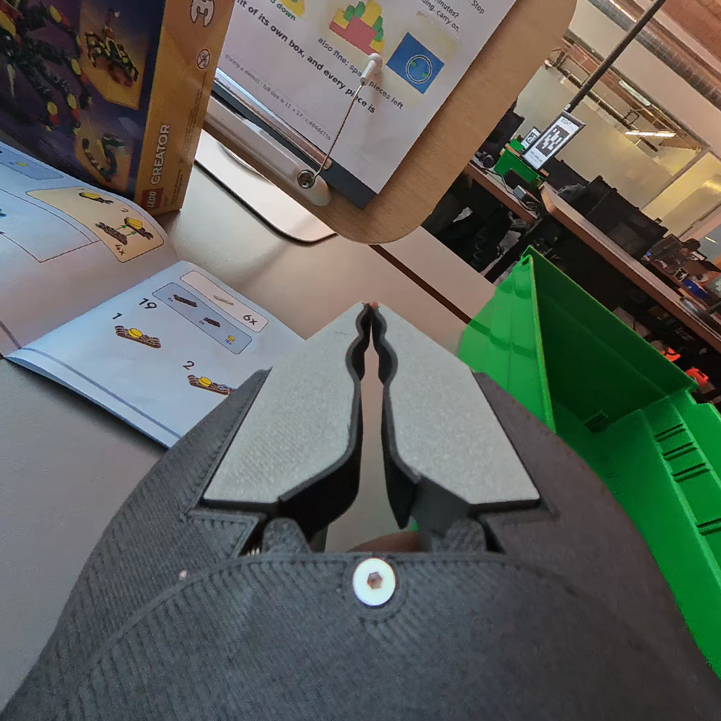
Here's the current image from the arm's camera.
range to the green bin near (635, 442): 33.6 centimeters.
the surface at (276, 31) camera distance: 21.8 centimeters.
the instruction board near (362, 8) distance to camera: 21.3 centimeters.
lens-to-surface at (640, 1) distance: 441.7 centimeters.
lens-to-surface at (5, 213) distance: 16.0 centimeters.
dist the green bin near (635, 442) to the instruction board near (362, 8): 42.1 centimeters.
